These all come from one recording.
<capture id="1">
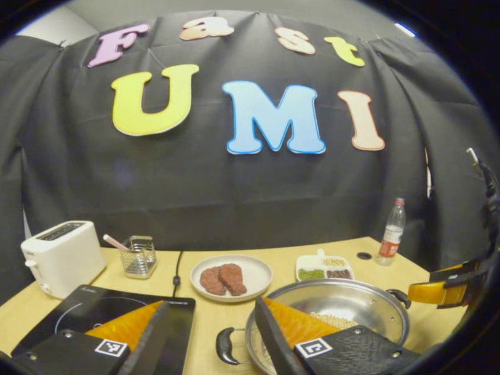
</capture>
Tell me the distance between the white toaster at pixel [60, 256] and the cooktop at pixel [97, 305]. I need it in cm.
17.5 centimetres
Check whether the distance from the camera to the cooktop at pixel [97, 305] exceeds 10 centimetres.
yes
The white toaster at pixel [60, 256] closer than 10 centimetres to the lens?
no
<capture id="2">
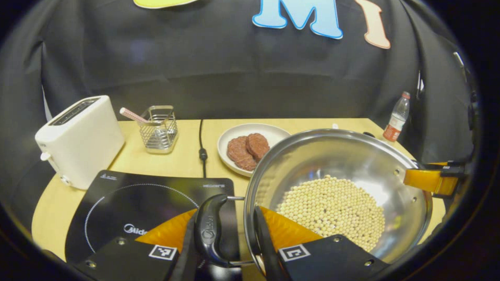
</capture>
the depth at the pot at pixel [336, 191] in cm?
23.5 centimetres
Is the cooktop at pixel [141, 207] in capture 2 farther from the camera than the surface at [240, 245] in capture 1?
no
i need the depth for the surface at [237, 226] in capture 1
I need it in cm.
69.6 centimetres
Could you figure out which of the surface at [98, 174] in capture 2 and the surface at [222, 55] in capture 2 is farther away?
the surface at [222, 55] in capture 2
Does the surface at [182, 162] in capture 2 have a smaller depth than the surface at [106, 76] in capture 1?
yes
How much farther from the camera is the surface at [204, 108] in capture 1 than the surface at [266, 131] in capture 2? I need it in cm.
13.8 centimetres
